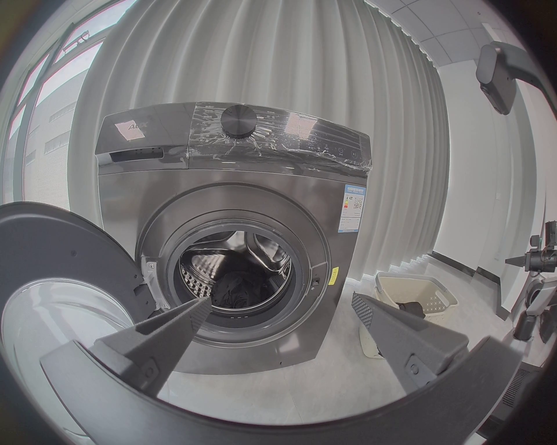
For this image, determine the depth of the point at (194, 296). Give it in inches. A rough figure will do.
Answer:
It's about 14 inches away.
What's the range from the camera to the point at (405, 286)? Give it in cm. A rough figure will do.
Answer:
The depth is 59 centimetres.
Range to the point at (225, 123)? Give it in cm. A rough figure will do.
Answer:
About 20 centimetres from the camera.
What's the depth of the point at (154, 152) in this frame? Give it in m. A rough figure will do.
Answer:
0.19 metres.
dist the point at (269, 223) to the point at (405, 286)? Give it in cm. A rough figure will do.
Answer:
I'd say 79 centimetres.
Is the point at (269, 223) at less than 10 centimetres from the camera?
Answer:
no
